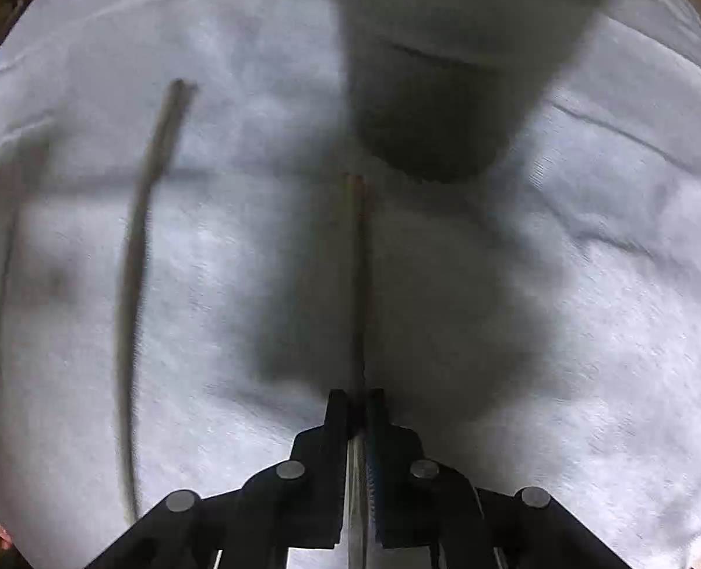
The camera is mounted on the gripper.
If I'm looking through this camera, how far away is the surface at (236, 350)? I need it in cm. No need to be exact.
12

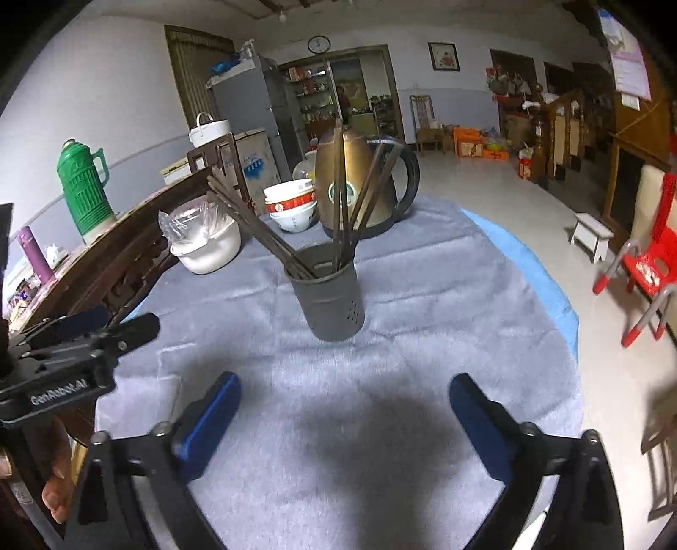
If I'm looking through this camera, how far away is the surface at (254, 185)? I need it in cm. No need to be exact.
191

